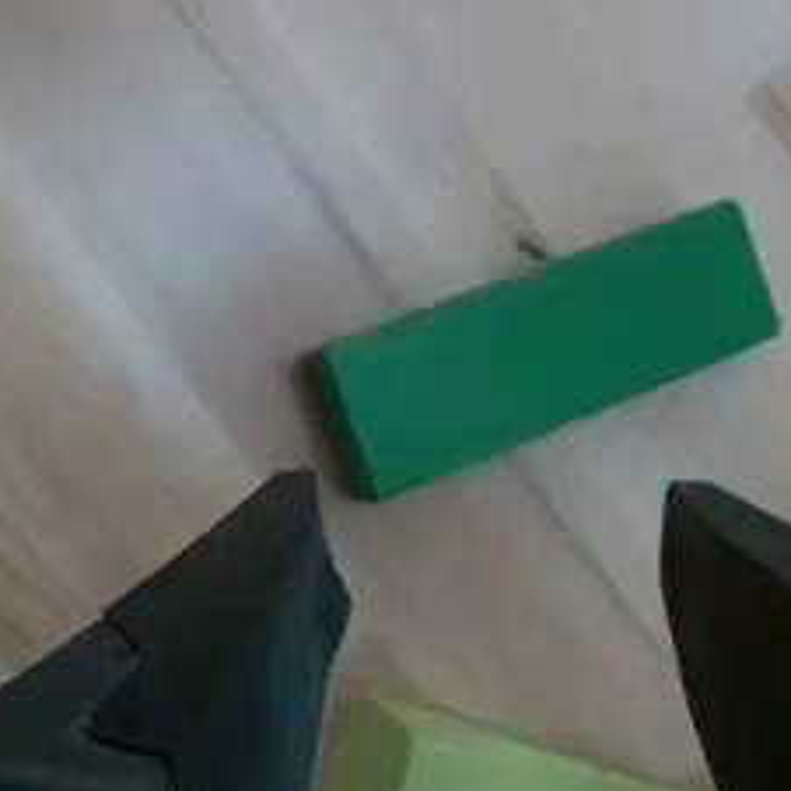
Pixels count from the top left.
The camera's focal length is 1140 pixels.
* **gripper opening for the green block seen at (544, 344):** 0.9 inches
* **estimated depth of the green block seen at (544, 344):** 6.7 inches
